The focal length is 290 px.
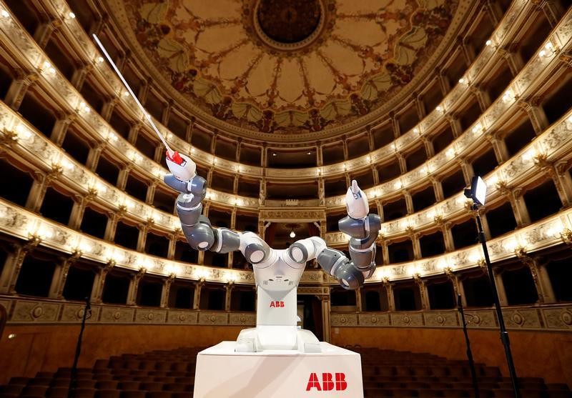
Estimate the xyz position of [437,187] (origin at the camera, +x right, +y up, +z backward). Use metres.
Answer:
(8.02, 0.61, -15.12)

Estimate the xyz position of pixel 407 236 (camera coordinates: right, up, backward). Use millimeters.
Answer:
(6882, -2111, -16188)

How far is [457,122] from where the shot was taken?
1473 cm

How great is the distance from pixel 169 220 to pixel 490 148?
16.6 m

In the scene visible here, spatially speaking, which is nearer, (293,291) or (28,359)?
(293,291)

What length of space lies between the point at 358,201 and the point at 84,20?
17.0 m

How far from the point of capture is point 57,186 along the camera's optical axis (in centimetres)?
1094

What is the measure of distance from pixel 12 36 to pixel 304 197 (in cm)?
1785

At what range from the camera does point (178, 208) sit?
3.05 m

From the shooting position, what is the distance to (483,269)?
467 inches

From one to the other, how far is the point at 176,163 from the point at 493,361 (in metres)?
13.4

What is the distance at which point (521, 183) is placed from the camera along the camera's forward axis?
10539 millimetres

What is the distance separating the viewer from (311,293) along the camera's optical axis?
17469mm

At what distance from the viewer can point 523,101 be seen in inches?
413

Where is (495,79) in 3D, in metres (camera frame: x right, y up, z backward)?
(9.61, 5.47, -13.05)

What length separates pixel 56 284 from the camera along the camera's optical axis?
10.5 m

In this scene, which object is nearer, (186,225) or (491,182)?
(186,225)

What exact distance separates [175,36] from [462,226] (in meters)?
19.9

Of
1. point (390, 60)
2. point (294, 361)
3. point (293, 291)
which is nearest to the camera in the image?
point (294, 361)

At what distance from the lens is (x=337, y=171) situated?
20.6 meters

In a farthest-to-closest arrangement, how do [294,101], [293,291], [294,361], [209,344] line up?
[294,101], [209,344], [293,291], [294,361]

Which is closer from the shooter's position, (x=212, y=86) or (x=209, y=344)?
(x=209, y=344)

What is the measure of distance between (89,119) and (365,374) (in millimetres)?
14439
